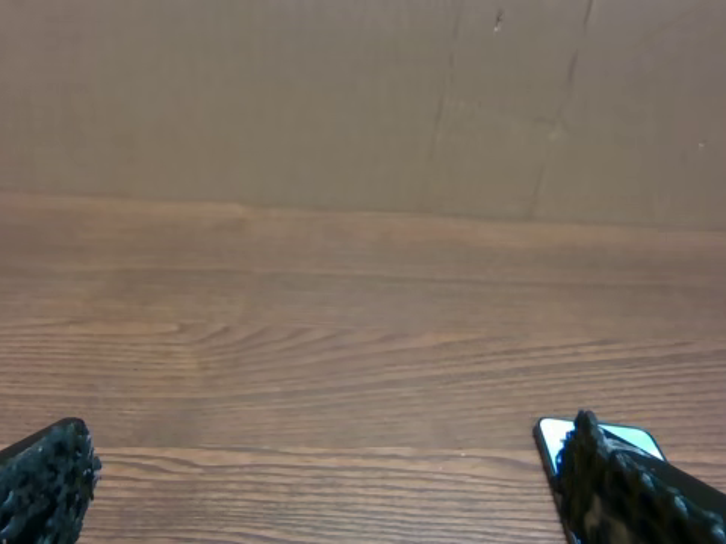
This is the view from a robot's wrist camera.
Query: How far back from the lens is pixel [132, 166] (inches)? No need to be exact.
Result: About 22 inches
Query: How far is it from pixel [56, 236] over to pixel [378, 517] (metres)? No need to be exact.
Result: About 0.43 metres
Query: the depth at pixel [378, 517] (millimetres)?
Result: About 264 millimetres
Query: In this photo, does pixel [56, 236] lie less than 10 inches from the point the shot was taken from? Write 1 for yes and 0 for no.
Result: 0
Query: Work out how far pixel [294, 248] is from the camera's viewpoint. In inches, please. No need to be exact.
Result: About 20 inches
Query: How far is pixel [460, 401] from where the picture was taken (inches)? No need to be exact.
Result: About 14 inches
